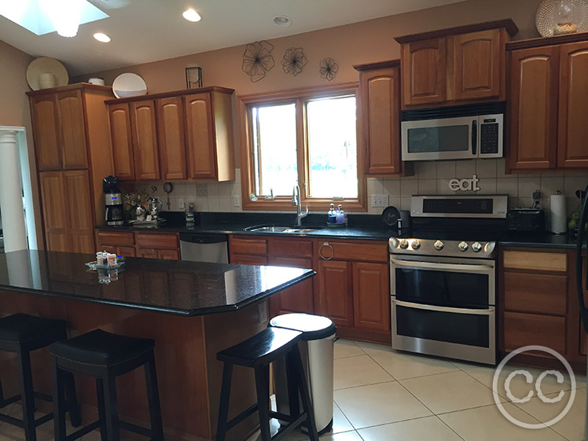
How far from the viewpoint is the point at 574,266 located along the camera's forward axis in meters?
3.01

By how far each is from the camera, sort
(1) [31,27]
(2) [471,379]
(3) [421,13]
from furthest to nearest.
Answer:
(1) [31,27] → (3) [421,13] → (2) [471,379]

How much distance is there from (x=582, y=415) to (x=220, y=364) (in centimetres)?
201

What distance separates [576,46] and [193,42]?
3298mm

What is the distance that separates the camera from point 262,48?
4.57 meters

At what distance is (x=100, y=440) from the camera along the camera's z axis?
8.38 feet

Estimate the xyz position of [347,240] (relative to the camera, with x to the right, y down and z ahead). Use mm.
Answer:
(422, 160, 3746)

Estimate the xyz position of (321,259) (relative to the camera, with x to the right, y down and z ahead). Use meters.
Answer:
(0.23, 0.31, 3.89)

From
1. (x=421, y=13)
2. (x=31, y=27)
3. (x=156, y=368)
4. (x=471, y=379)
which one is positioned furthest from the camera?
(x=31, y=27)

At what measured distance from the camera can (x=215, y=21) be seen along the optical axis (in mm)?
4301

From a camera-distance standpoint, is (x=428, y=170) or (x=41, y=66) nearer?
(x=428, y=170)

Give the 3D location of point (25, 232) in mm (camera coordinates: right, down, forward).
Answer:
(-3014, 132, 5363)

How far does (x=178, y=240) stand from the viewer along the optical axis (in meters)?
4.61

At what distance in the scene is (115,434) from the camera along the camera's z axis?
2043mm

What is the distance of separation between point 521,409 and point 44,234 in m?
5.11

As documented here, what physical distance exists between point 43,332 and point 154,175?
2.71 m

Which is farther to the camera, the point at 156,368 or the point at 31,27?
the point at 31,27

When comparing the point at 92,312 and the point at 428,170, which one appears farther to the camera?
the point at 428,170

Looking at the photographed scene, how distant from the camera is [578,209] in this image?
3.47m

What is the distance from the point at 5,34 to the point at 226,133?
251 centimetres

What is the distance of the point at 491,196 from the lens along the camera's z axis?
369 centimetres

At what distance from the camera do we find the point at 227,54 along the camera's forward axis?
4.75m

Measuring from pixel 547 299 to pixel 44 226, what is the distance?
511 centimetres
